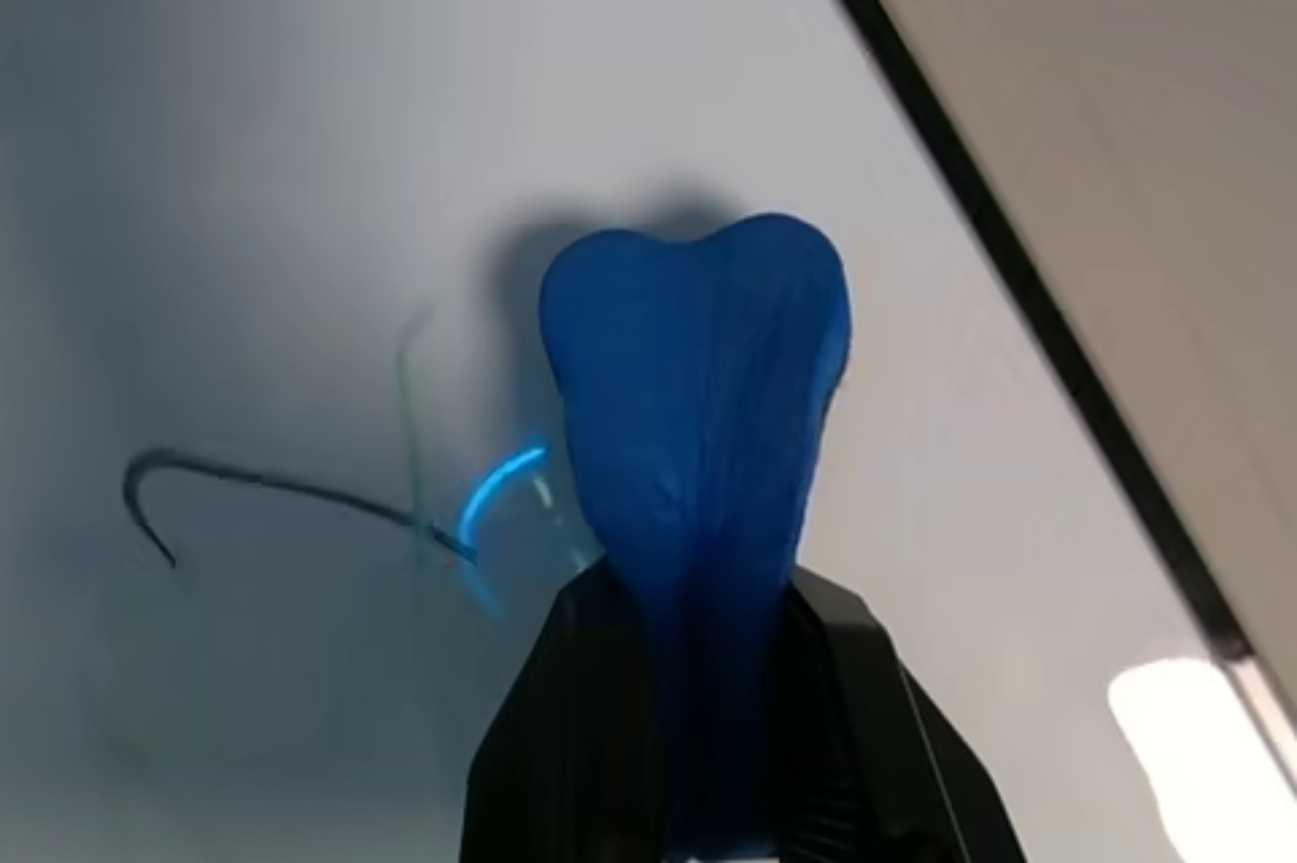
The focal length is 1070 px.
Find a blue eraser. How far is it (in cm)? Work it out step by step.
Position in the image: (697, 351)
Opposite edges: (688, 244), (745, 857)
Size in the image = sqrt((745 - 688)**2 + (857 - 244)**2) = 616 px
True size ~ 7.3 cm
Depth = focal length * true size / size in the image = 1070 * 7.3 / 616 = 12.7 cm
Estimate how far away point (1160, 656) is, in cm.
18.1
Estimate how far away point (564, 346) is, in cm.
12.1
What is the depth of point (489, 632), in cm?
16.6
